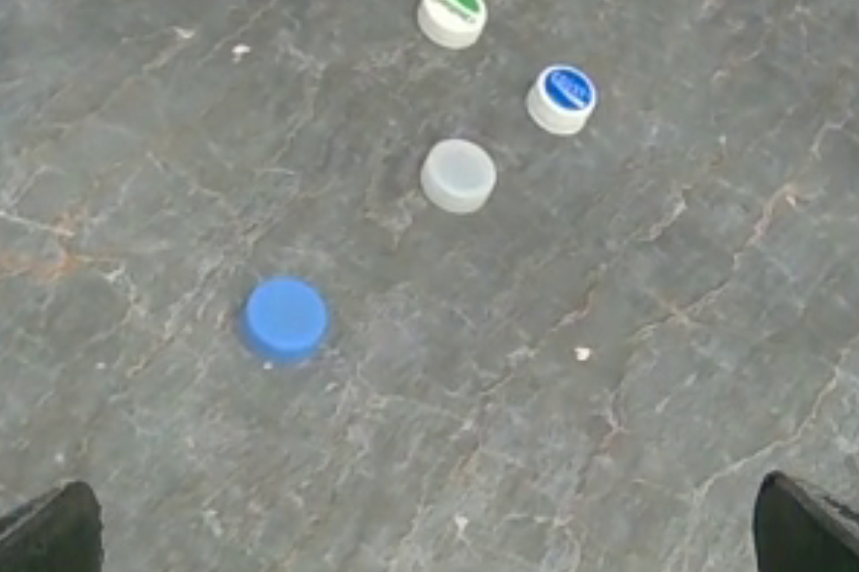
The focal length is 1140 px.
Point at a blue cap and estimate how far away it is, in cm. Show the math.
Position in the image: (282, 317)
Edges: (253, 289), (314, 351)
Apparent size = sqrt((314 - 253)**2 + (351 - 289)**2) = 87 px
Physical size ~ 3.5 cm
Depth = focal length * physical size / apparent size = 1140 * 3.5 / 87 = 45.9 cm
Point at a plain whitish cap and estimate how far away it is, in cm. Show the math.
Position in the image: (454, 178)
Edges: (458, 140), (458, 213)
Apparent size = 213 - 140 = 73 px
Physical size ~ 3.4 cm
Depth = focal length * physical size / apparent size = 1140 * 3.4 / 73 = 53.1 cm
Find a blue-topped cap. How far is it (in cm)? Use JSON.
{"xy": [564, 97], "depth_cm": 53.4}
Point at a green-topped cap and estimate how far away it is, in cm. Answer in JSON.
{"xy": [454, 18], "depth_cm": 54.1}
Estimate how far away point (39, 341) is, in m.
0.423
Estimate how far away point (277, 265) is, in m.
0.467
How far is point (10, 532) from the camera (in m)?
0.121
